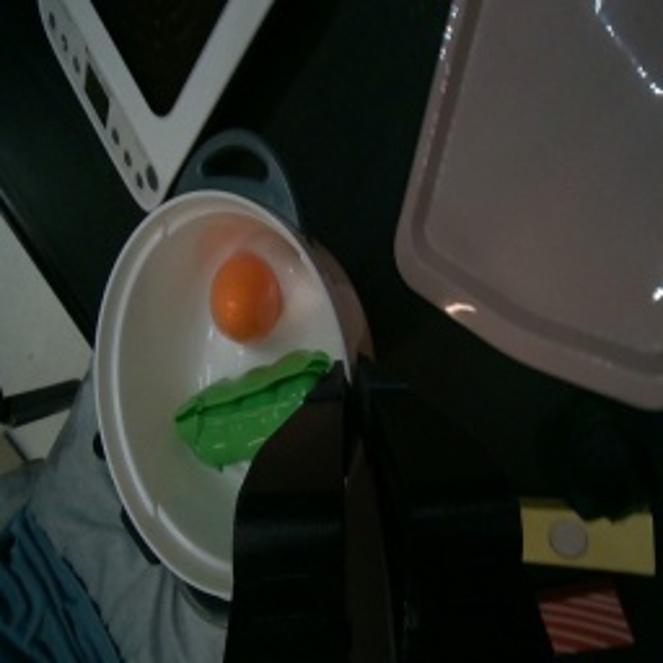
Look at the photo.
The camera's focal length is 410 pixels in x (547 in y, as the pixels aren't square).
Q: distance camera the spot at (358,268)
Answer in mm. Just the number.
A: 237
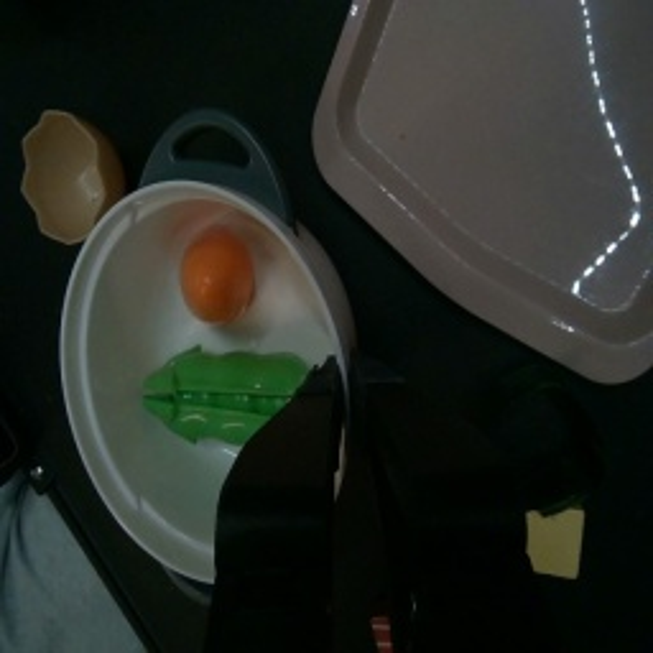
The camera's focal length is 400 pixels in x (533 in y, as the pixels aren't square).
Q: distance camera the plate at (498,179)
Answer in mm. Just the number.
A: 145
